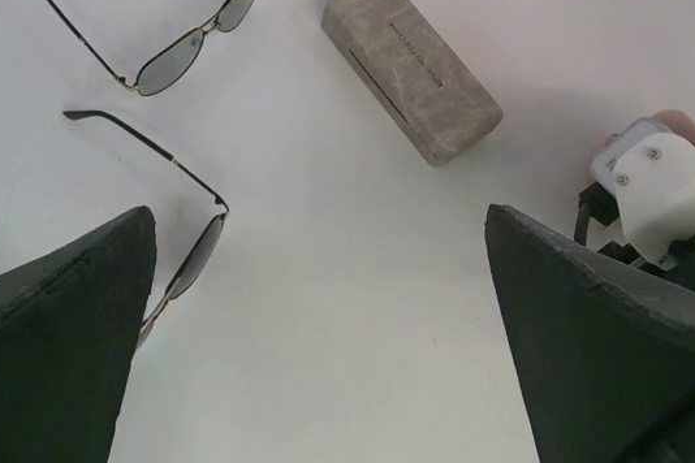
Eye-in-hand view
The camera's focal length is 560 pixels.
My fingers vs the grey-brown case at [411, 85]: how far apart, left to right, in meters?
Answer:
Right 0.067 meters.
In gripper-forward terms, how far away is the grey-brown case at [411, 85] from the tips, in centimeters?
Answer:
23.3 centimeters.
